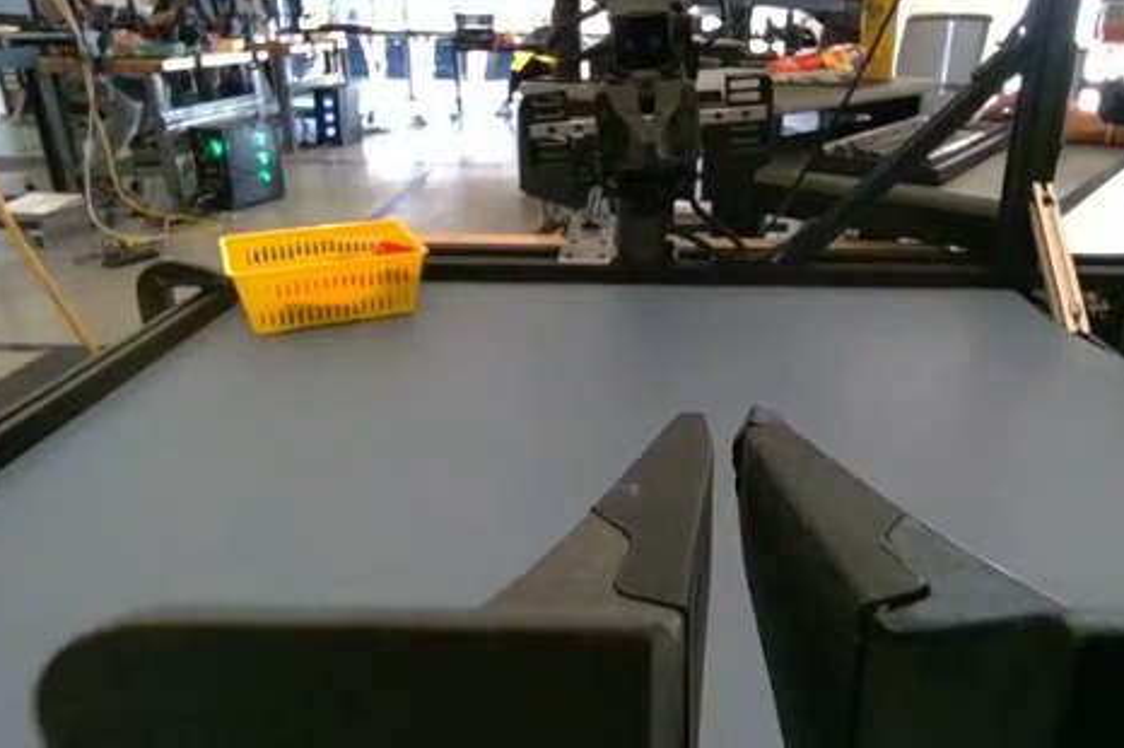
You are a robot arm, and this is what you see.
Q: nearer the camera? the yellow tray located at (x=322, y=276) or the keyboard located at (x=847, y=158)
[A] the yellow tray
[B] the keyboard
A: [A] the yellow tray
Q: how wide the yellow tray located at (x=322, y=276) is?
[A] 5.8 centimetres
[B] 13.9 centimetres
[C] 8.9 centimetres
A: [B] 13.9 centimetres
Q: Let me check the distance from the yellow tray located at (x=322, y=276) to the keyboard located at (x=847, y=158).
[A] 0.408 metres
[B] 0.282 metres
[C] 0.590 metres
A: [C] 0.590 metres
